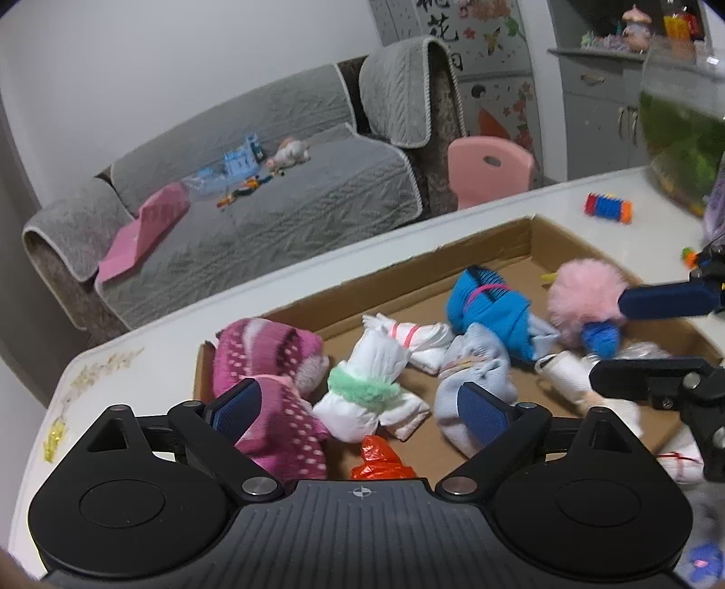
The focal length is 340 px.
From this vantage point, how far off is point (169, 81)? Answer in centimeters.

112.0cm.

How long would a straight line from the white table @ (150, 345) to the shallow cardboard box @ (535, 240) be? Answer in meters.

0.468m.

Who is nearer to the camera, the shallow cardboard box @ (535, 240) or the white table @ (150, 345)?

The shallow cardboard box.

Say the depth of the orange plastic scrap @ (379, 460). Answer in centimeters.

16.9cm.

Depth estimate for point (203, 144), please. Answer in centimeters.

124.5cm.

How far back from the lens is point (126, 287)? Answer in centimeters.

94.8cm.

